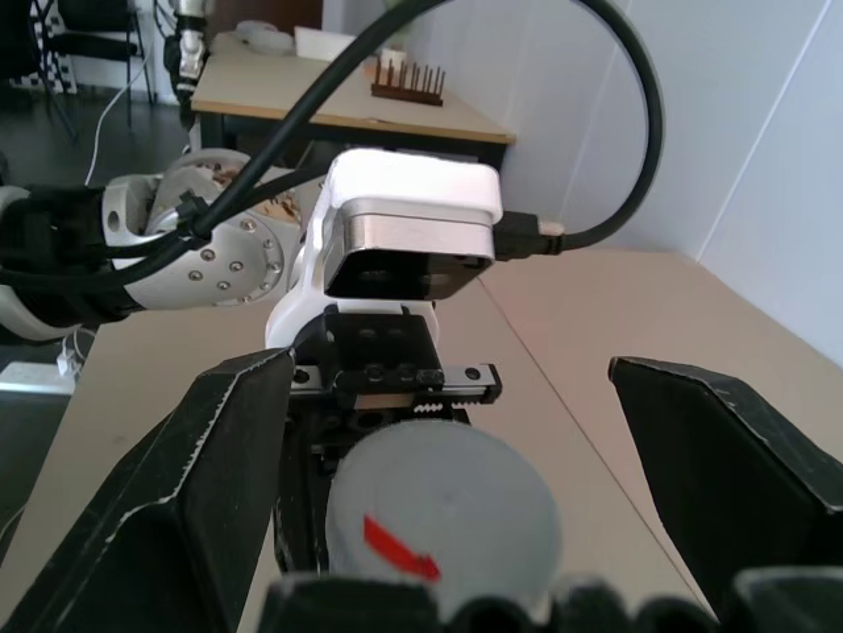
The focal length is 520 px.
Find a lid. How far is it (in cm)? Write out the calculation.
Pixel: (441, 521)
Opposite edges: (336, 473), (556, 565)
Size in pixels = √((556 − 336)² + (565 − 473)²) = 238 px
Physical size ≈ 4.9 cm
Distance = focal length × physical size ÷ size in pixels = 520 × 4.9 ÷ 238 = 10.7 cm
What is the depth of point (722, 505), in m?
0.07
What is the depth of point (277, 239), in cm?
22.2
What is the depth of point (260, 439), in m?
0.08
